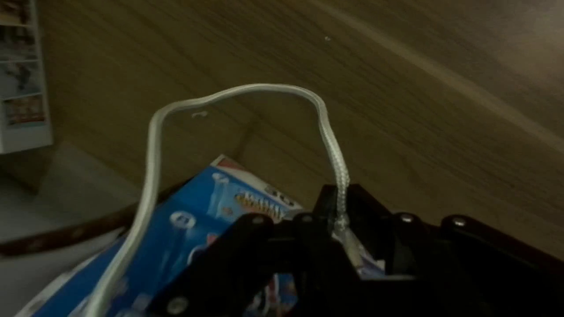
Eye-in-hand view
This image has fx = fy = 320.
How much distance separates the camera from the surface at x=144, y=42?
[1] 595 mm
[2] 321 mm
[2] 321 mm
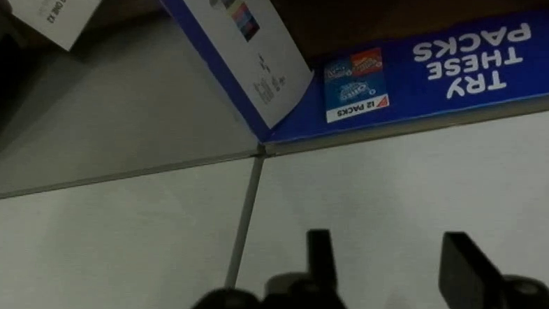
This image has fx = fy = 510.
How much distance separates the camera from the surface at x=200, y=291?
[1] 627 mm
[2] 316 mm
[2] 316 mm
